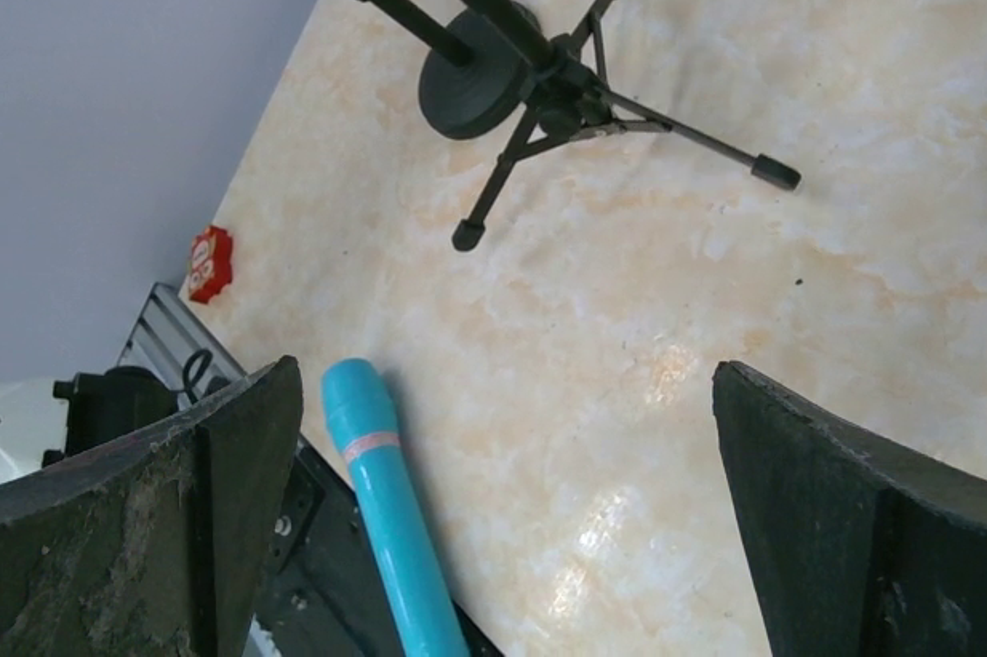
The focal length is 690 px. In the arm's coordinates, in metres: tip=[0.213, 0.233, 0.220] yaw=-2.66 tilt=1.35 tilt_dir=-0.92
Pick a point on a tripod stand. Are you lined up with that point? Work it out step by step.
Tripod stand: pixel (498, 66)
Where the gripper would land, going straight down: (804, 481)
Error right in the picture ≈ -0.154 m
Error up in the picture ≈ 0.291 m
Picture right, in the arm's axes = (cos(yaw), sin(yaw)) = (cos(-2.66), sin(-2.66)) = (-0.886, -0.463)
Picture up, in the arm's axes = (-sin(yaw), cos(yaw)) = (0.463, -0.886)
Move = error right × picture right + error up × picture up = -0.154 × (-0.886, -0.463) + 0.291 × (0.463, -0.886) = (0.271, -0.187) m
Goal = tip + move = (0.213, 0.233) + (0.271, -0.187) = (0.484, 0.046) m
Length of the move = √(0.271² + (-0.187)²) = 0.329 m
Lined up (within 0.02 m)? 0.329 ≥ 0.02, so no
